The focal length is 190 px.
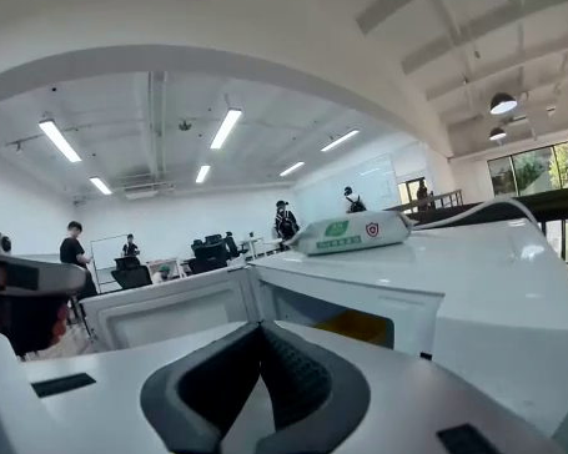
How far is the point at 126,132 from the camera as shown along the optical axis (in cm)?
270.2

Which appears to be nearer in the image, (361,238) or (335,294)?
(335,294)

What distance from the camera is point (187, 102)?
274.8cm

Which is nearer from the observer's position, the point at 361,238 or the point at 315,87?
the point at 361,238

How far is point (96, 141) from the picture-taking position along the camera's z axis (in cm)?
244.0

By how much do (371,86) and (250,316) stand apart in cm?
256.8

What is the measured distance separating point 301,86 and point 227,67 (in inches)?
25.33

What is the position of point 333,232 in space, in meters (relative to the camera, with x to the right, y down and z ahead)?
(0.077, 0.009, 0.287)

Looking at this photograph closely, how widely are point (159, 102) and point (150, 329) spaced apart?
3.528 meters

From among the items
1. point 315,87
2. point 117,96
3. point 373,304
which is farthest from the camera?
point 117,96

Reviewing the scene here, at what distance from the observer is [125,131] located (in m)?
2.650

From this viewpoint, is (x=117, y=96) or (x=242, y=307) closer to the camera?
(x=242, y=307)

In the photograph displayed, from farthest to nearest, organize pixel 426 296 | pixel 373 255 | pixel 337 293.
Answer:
pixel 373 255, pixel 337 293, pixel 426 296

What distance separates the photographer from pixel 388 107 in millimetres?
1991

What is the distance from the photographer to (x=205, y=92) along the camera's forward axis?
105.30 inches

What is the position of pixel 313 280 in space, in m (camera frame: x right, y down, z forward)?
(0.037, 0.065, 0.227)

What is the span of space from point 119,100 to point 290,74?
273.9 centimetres

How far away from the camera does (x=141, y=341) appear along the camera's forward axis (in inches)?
10.81

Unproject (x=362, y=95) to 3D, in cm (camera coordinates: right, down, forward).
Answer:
(82.4, -132.7, 164.5)

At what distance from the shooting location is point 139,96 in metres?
2.043

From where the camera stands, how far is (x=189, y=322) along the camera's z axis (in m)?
0.321

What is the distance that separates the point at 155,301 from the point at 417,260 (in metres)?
0.414

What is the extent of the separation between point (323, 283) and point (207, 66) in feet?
4.580
